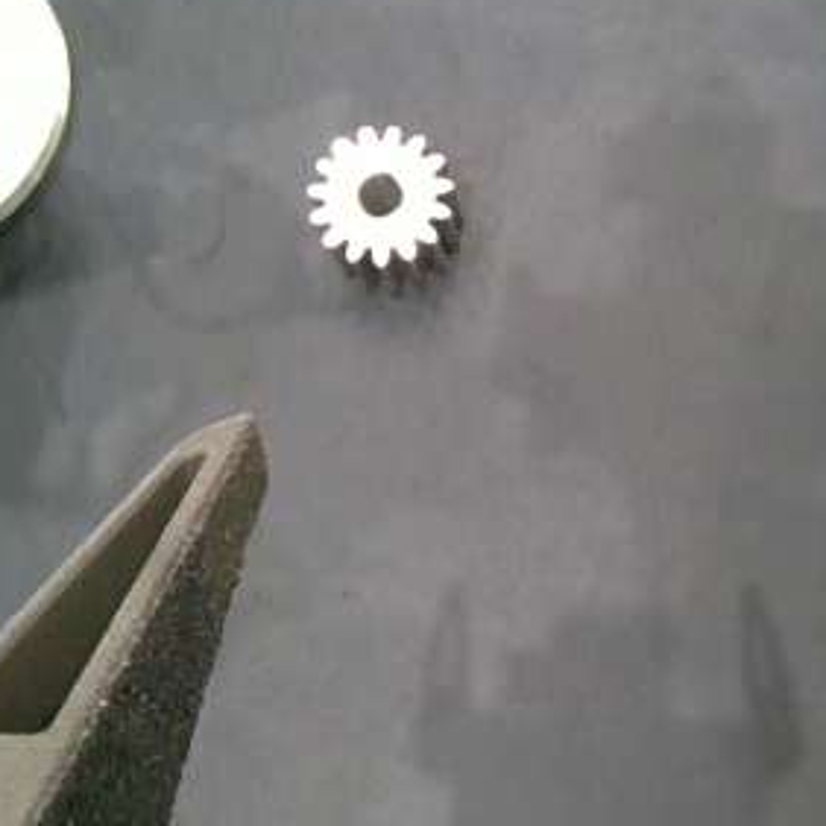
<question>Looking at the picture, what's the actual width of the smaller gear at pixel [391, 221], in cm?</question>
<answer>My estimate is 5.6cm.</answer>
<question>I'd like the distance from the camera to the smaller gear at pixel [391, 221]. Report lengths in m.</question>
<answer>Roughly 0.321m.</answer>
